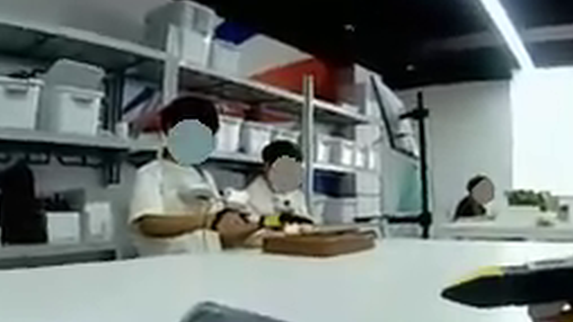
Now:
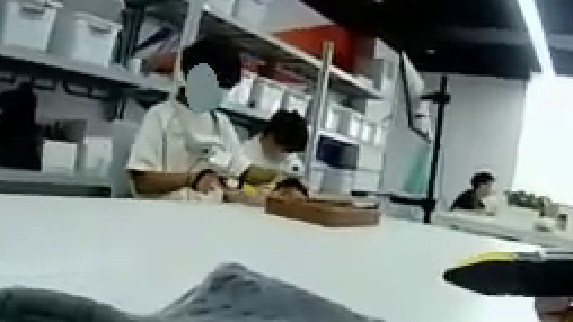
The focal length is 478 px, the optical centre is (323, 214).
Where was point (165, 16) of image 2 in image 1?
[146, 77]
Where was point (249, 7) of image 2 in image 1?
[224, 56]
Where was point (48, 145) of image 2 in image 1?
[51, 217]
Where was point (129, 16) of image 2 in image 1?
[111, 82]
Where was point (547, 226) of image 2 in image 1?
[549, 220]
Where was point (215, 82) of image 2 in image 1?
[204, 133]
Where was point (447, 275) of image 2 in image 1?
moved
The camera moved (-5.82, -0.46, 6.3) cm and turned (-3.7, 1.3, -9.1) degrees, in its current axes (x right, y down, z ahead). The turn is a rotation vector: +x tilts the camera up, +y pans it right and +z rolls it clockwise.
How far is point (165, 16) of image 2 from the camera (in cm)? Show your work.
Match in image 1: (146, 77)
Lens distortion: too large to triangulate
Depth by eye ≈ 291.1 cm
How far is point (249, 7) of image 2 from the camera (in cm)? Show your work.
Match in image 1: (224, 56)
Lens distortion: too large to triangulate
Depth by eye ≈ 306.6 cm
